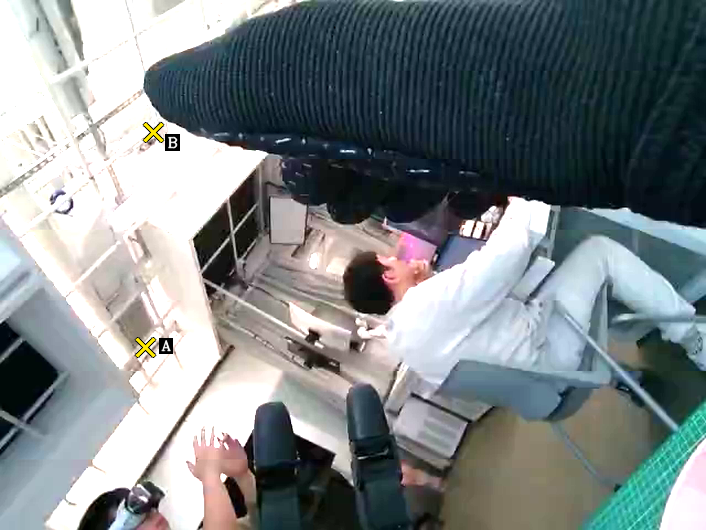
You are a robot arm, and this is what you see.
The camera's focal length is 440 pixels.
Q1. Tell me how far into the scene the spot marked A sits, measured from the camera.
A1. 13.3 ft

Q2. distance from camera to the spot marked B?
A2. 9.2 ft

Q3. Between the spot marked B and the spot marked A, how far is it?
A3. 7.0 ft

